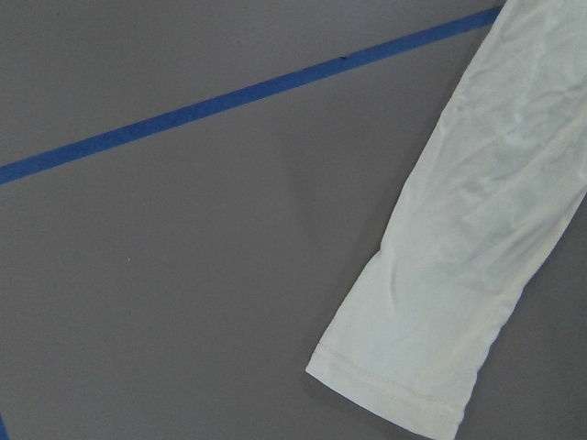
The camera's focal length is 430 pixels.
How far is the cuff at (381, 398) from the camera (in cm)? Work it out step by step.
True size: about 1.8 cm
Edges: (375, 413), (390, 381)
Size in the image = sqrt((390 - 375)^2 + (413 - 381)^2) = 35 px
Distance = focal length * true size / size in the image = 430 * 1.8 / 35 = 22.1 cm
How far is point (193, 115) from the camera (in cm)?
21.7
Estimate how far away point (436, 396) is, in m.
0.219
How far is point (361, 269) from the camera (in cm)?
22.7
